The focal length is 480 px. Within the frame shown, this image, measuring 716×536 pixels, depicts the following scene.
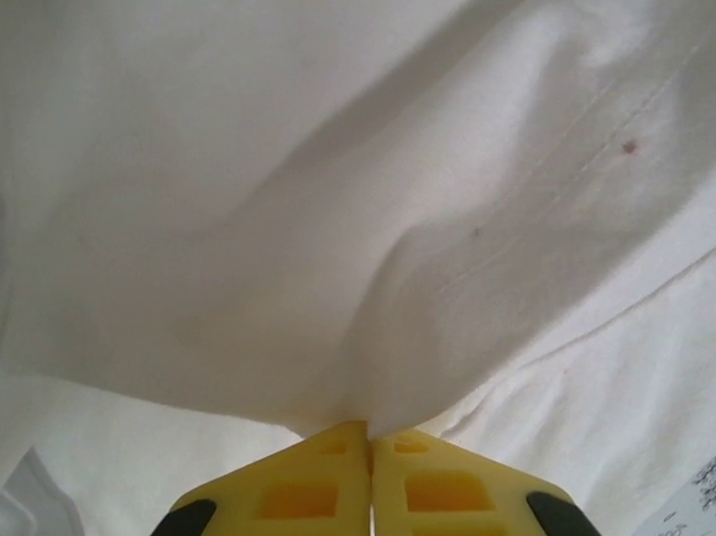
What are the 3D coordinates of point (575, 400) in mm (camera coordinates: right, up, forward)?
(57, -35, 126)

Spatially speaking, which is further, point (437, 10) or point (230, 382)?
point (230, 382)

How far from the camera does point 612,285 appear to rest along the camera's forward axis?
111mm

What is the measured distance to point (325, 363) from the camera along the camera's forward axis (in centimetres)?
11.0

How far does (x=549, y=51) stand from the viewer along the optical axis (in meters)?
0.091

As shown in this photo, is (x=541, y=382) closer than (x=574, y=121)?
No

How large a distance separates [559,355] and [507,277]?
0.094 ft

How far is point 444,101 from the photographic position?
9.3cm

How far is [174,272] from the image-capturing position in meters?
0.102

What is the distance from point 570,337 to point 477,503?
0.062 meters

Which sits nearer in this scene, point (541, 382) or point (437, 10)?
point (437, 10)

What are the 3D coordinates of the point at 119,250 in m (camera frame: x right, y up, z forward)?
(-0.050, 0.004, 0.100)

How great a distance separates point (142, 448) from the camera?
121mm

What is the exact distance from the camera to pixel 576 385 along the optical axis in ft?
0.406

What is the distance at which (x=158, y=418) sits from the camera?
0.117m

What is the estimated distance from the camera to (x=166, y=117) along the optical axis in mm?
92

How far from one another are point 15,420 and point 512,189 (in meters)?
0.126

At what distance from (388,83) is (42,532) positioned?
5.78 inches

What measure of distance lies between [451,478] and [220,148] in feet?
0.238

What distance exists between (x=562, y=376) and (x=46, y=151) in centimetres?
12.6

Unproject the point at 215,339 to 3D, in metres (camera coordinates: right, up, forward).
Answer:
(-0.032, -0.016, 0.108)
